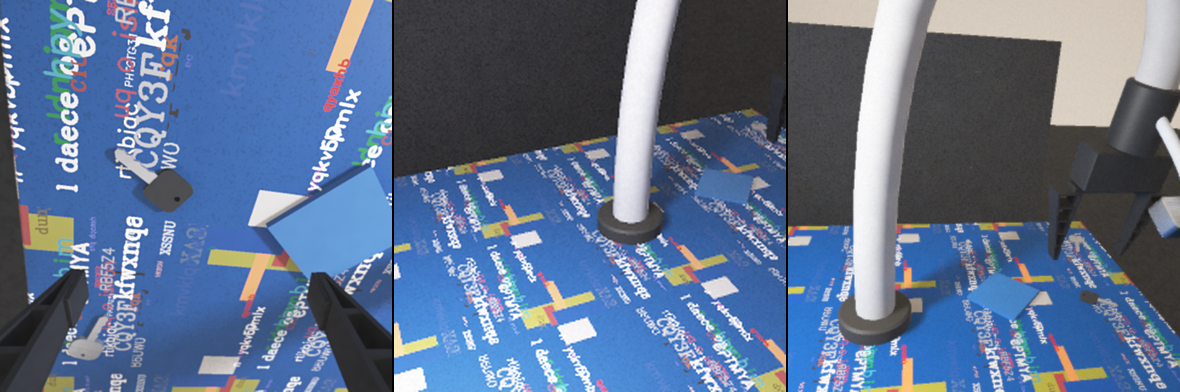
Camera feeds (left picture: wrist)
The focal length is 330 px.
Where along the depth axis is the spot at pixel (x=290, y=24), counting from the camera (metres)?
0.161m

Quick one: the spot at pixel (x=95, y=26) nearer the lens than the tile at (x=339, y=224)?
yes

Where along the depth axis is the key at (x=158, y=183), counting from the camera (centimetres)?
20.0cm

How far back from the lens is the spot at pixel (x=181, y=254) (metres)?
0.237m

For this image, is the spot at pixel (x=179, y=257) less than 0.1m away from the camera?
no

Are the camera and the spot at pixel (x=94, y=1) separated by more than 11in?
no

